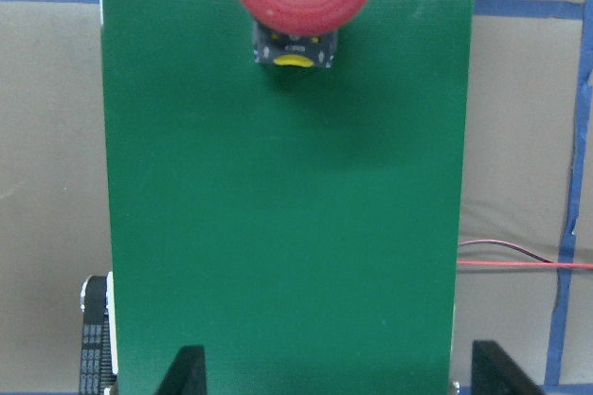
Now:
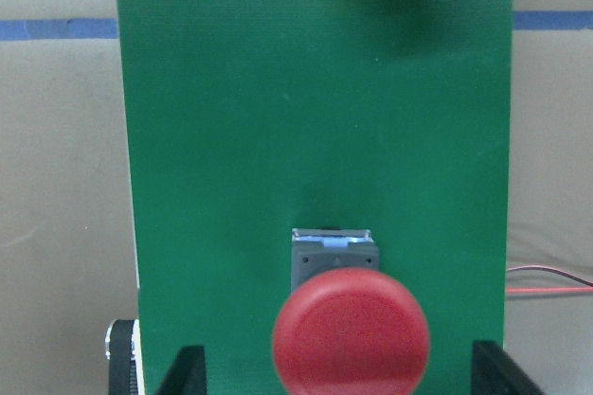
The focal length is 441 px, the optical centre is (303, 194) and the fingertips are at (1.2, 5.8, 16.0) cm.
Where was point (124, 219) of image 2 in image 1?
[101, 182]
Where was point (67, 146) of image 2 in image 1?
[49, 107]
